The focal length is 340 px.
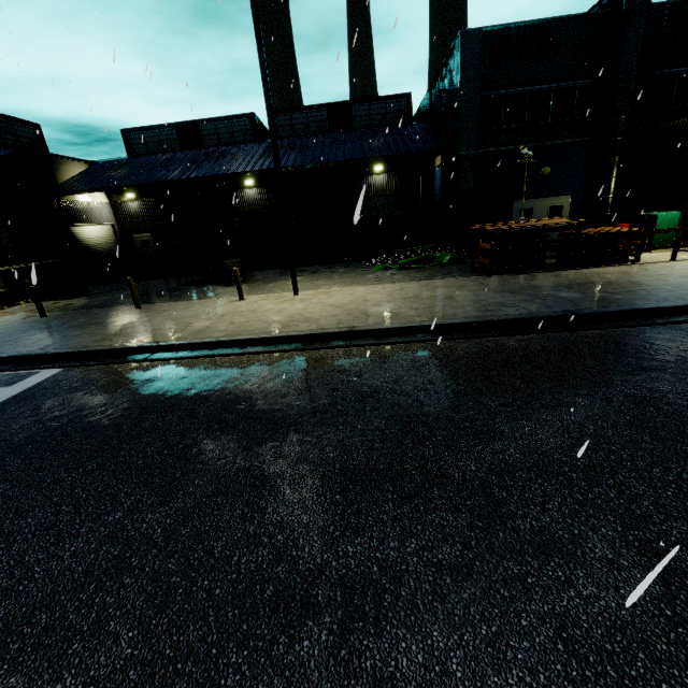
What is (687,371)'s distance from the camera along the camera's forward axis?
5527mm

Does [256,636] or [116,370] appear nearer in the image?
[256,636]

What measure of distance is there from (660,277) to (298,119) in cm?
2595

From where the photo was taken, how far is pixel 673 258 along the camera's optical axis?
472 inches

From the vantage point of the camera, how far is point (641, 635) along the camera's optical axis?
2.34m

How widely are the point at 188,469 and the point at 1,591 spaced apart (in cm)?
183

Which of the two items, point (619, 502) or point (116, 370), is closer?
point (619, 502)

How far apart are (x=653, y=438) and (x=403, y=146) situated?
20.1 meters

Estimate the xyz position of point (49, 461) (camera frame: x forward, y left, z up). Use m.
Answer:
(4.88, 4.17, -1.67)

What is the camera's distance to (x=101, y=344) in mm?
9148

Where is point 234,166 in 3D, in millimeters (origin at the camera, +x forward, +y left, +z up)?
(20672, 6557, 10691)

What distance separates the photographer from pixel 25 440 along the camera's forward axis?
5484 mm

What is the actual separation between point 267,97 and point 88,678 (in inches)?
501

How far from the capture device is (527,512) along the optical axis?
3348 millimetres

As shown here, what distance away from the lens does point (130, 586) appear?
3021 mm

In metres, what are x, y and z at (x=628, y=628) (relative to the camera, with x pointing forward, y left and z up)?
(2.39, -1.98, -1.98)

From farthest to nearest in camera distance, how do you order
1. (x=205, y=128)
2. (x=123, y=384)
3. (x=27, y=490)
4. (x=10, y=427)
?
(x=205, y=128) > (x=123, y=384) > (x=10, y=427) > (x=27, y=490)

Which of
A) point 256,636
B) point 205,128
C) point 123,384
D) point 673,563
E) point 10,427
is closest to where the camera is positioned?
point 256,636

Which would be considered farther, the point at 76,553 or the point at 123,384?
the point at 123,384

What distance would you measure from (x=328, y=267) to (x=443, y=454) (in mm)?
17015

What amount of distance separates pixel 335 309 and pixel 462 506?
7471mm

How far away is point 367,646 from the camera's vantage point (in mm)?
2436

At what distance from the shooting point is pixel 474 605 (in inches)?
103
